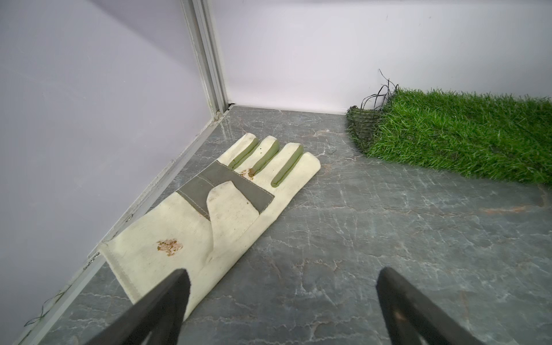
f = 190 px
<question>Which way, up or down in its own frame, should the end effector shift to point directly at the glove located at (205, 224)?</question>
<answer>down</answer>
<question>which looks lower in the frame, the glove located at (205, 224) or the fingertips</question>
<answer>the fingertips</answer>
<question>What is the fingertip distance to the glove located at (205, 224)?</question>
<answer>15.4 centimeters</answer>
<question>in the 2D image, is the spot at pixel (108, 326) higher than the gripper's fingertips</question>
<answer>no</answer>
